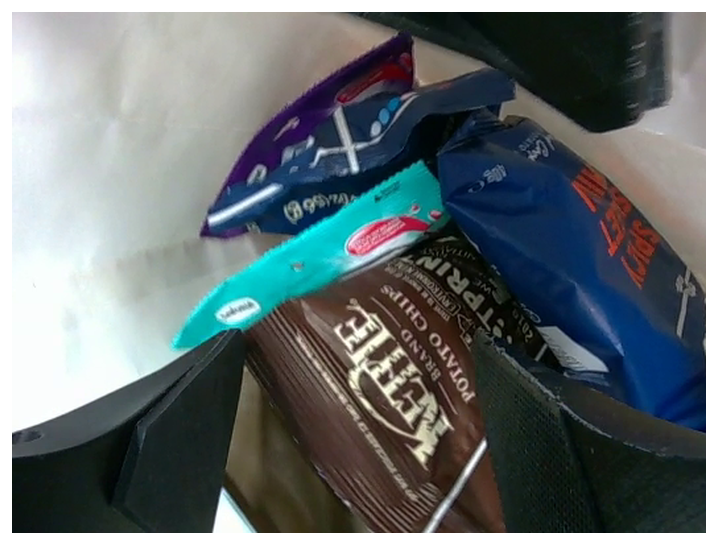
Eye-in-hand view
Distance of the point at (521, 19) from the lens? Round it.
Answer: Around 7 cm.
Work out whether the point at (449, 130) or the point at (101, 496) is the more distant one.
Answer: Probably the point at (449, 130).
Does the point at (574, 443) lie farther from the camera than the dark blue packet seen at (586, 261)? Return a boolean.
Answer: False
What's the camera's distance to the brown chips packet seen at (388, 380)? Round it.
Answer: It's 15 cm away.
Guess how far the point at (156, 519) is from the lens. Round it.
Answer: The depth is 9 cm.
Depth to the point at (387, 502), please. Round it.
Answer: 14 cm, roughly.
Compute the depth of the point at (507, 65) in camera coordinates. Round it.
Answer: Close to 8 cm.
